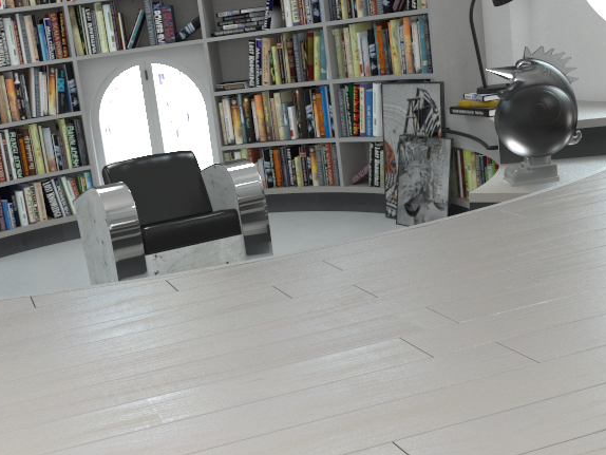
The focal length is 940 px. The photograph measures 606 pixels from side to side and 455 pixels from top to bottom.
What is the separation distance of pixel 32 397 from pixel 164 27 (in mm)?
5201

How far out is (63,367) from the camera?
1.85 meters

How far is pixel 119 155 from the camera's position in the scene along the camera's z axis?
3113 cm

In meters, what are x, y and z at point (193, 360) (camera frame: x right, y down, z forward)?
(-0.21, 0.26, 1.81)

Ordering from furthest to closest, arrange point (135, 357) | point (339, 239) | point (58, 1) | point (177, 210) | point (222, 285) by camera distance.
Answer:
point (58, 1)
point (339, 239)
point (177, 210)
point (222, 285)
point (135, 357)

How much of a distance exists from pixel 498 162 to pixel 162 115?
27820 millimetres

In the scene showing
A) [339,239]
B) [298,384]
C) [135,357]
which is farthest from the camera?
[339,239]

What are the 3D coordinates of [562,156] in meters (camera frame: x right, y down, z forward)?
(1.20, -0.33, 4.48)

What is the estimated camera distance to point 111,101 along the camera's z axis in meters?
30.8

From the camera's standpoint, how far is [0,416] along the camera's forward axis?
163cm

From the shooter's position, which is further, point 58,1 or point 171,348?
point 58,1

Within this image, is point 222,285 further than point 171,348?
Yes

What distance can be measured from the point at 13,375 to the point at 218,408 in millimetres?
516

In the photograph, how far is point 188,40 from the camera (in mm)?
6874

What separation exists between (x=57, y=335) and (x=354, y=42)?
4439 millimetres

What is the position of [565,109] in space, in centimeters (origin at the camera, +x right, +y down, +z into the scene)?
(105, -48, 388)

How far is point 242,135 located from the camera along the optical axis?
6711mm

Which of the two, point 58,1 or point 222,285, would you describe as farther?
point 58,1

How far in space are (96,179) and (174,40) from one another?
1.24m

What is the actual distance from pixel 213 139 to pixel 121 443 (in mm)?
5841

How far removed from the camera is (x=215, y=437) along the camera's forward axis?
1452 mm

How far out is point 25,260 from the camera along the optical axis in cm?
616

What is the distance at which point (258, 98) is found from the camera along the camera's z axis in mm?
6590
